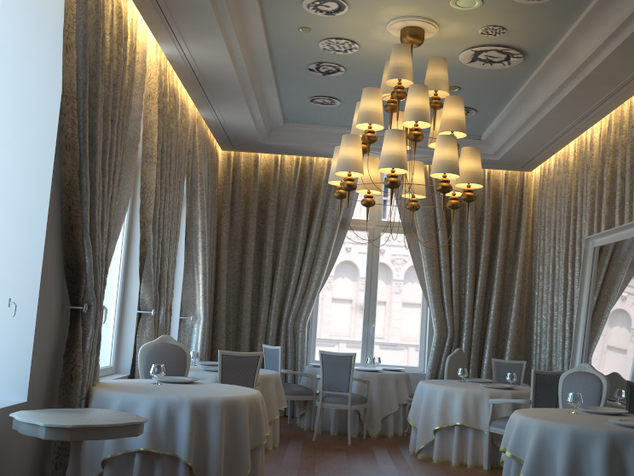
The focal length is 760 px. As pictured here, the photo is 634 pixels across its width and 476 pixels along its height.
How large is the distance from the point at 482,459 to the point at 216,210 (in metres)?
5.63

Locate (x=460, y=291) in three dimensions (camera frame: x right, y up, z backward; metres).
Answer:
(2.27, -0.84, -11.87)

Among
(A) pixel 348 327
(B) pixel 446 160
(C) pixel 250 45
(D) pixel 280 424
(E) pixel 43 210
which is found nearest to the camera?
(E) pixel 43 210

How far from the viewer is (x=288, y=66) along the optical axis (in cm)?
866

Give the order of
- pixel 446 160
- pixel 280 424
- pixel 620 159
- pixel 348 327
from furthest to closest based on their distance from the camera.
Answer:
pixel 348 327
pixel 280 424
pixel 620 159
pixel 446 160

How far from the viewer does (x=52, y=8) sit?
18.7 feet

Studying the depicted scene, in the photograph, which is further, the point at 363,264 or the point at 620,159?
the point at 363,264

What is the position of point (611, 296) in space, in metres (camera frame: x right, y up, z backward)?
(3.08, -0.61, -7.78)

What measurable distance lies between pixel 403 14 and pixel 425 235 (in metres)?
5.31

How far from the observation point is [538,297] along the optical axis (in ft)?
37.0

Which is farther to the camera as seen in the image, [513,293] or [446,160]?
[513,293]

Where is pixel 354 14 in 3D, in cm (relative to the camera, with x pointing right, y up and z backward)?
(35, 209, -706)

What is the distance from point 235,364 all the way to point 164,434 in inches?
82.7

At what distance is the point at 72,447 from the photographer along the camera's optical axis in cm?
479

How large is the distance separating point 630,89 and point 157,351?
551 centimetres

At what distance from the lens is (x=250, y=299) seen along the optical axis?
1173 centimetres

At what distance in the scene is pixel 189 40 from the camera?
24.1 ft

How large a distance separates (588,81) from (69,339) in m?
5.51

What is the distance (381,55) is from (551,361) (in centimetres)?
523

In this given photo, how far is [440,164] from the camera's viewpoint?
643 centimetres

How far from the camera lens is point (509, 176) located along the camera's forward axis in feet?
39.5

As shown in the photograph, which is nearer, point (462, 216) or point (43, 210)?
point (43, 210)

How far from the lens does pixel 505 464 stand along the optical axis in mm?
5980
